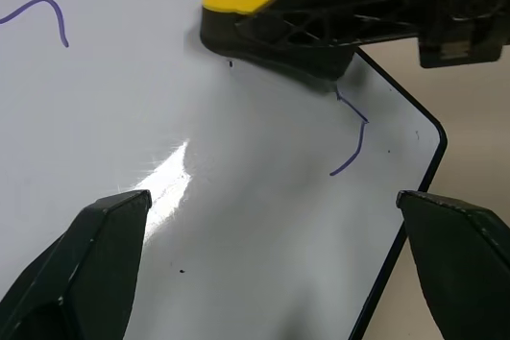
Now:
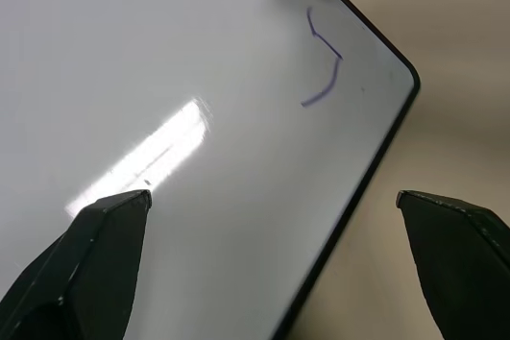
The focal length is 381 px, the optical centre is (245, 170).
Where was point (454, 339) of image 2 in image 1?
on the gripper
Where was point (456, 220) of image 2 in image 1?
on the gripper
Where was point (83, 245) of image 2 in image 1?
on the gripper
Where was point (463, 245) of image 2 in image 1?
on the gripper
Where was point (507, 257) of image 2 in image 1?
on the gripper
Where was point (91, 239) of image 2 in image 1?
on the gripper
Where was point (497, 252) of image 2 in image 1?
on the gripper
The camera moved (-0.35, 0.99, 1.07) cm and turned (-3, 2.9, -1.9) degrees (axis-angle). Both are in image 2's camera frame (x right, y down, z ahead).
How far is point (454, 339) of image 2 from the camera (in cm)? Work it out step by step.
Match in image 1: it moves with the camera, so can't triangulate
Estimated depth ≈ 7.8 cm
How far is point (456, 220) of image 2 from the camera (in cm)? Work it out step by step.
Match in image 1: it moves with the camera, so can't triangulate
Estimated depth ≈ 7.7 cm
